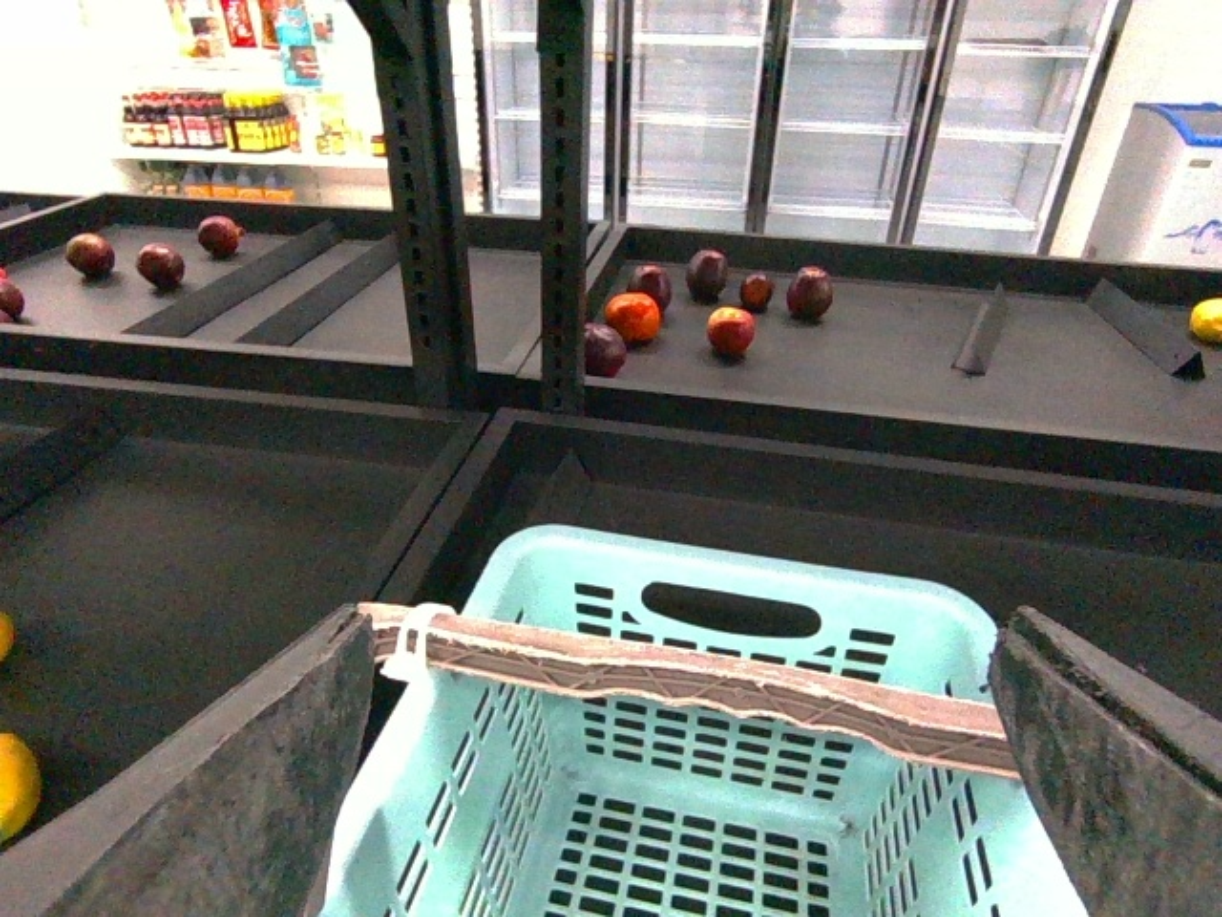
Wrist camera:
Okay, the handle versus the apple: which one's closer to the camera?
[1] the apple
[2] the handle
[2] the handle
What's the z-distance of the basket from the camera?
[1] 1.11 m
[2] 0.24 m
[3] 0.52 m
[3] 0.52 m
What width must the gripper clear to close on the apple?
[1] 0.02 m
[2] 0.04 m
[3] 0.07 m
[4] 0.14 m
[3] 0.07 m
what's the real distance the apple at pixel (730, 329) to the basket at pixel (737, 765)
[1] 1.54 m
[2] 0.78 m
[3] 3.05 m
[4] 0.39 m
[2] 0.78 m
